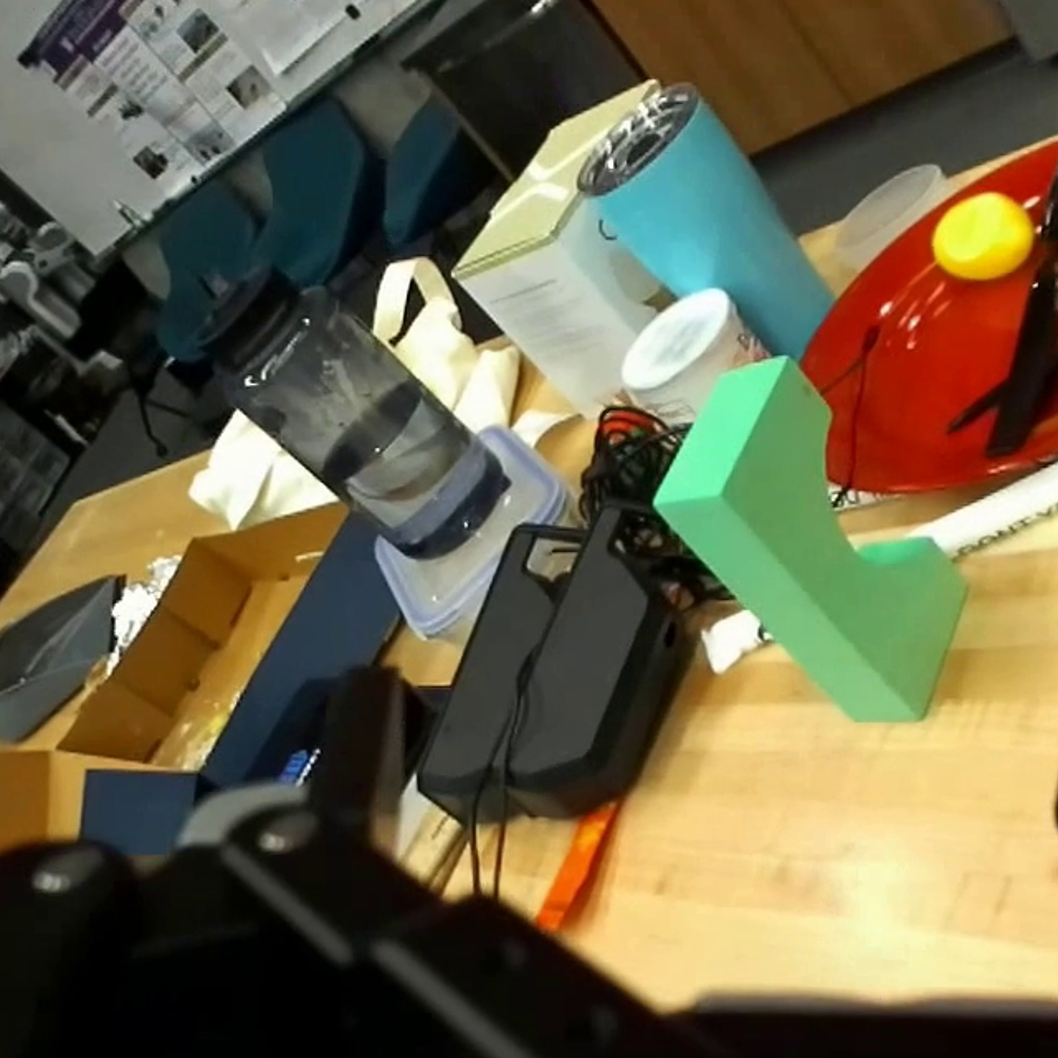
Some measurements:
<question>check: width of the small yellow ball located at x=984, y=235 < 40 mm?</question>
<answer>Nope.</answer>
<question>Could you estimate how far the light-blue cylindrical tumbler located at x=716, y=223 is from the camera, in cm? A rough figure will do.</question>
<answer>~72 cm.</answer>
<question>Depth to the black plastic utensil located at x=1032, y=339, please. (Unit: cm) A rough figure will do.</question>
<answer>~59 cm.</answer>
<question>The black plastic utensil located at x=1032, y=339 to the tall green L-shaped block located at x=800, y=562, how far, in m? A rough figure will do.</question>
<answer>~0.20 m.</answer>
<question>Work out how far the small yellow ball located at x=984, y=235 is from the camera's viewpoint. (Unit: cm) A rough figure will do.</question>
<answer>~66 cm.</answer>
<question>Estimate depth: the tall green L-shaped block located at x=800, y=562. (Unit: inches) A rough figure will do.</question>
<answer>~19 in.</answer>
